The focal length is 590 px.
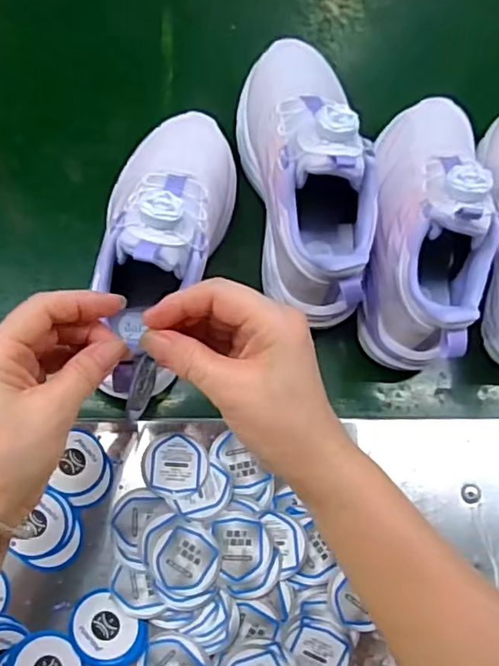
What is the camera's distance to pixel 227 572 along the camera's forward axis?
0.382 m

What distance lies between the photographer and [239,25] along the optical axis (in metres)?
0.561

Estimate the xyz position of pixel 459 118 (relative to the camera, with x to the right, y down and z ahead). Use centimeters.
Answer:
(15.1, -14.8, 51.8)

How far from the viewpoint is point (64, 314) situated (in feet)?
1.014

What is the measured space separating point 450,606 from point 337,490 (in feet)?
0.274

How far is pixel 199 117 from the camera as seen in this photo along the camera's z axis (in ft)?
1.621

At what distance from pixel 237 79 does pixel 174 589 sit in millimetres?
408

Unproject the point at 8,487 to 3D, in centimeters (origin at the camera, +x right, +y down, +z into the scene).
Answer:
(-11.9, 7.6, 26.8)

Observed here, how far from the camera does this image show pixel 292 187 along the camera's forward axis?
433 millimetres

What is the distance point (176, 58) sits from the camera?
54.8cm

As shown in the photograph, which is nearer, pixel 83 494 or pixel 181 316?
pixel 181 316

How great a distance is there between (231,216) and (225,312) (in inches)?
8.29

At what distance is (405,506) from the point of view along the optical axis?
1.012 feet

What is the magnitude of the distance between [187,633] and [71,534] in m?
0.106

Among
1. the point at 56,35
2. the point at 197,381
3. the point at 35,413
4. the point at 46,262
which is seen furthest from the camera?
the point at 56,35

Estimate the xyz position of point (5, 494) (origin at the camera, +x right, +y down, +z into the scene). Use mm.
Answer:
(-120, 80, 268)

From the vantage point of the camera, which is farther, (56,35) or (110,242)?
(56,35)

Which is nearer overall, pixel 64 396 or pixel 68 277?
pixel 64 396

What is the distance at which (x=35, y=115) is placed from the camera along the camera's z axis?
0.515 metres

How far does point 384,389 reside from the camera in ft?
1.614

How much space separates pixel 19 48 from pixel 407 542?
487 millimetres

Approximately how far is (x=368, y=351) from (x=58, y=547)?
27.5 centimetres

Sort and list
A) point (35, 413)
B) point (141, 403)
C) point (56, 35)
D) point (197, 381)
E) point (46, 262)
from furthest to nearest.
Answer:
point (56, 35), point (46, 262), point (141, 403), point (197, 381), point (35, 413)
